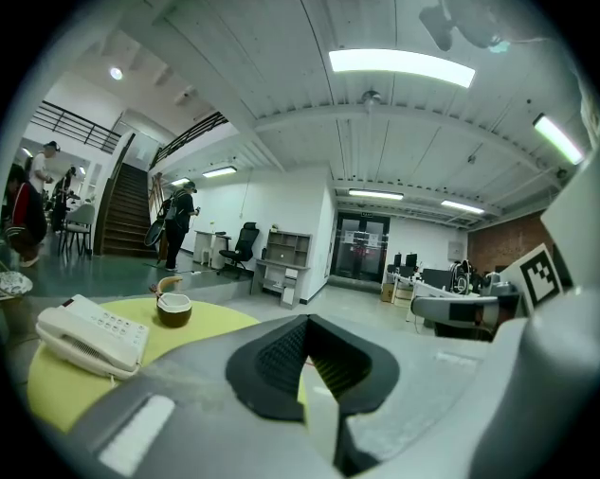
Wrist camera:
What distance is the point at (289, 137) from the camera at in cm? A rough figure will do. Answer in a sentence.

The camera sees the point at (289, 137) at a depth of 211 cm.

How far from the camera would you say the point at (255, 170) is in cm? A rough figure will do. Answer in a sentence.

Relative to the camera, the point at (255, 170) sits at a depth of 319 cm.

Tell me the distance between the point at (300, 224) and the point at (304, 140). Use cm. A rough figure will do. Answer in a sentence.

distance from the point at (300, 224) to the point at (304, 140) is roughly 150 cm

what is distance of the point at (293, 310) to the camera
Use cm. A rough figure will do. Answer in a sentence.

In this image, the depth of the point at (293, 310) is roughly 216 cm.

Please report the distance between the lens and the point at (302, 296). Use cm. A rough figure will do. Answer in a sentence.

The camera sees the point at (302, 296) at a depth of 248 cm.

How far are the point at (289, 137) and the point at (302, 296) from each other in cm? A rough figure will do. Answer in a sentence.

In the real scene, the point at (289, 137) and the point at (302, 296) are separated by 280 cm, point to point.

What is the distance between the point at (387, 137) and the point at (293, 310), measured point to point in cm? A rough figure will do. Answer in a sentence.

The 3D distance between the point at (387, 137) and the point at (293, 310) comes to 305 cm.

